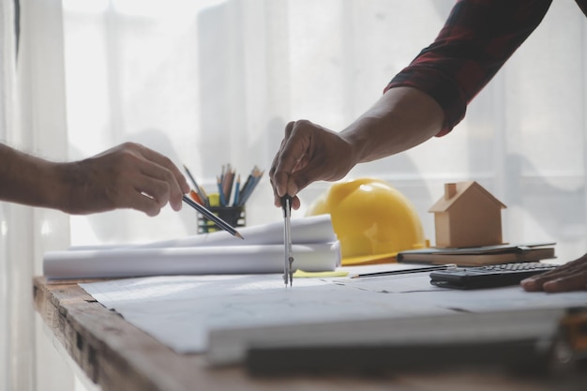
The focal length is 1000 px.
**teleop here, will the wooden house model at (467,217) fit between the pads at 0.07 m open? Answer yes or no.**
no

**Check the length of the pen at (406,271). (in metres) Round it.**
0.2 m

**How far does the calculator at (488,275) extend at its longest, in metres? Round it.**
0.2 m

**Work out how long the rolled blueprint at (187,261) is. (in metres) Round it.**
0.5 m

**Before I pick it up, is the safety helmet at (370,220) wider than 0.18 m? Answer yes or no.**
yes

**How much distance lies between the calculator at (488,275) and the pen at (406,271), point to point, in metres? Round it.**
0.3 m

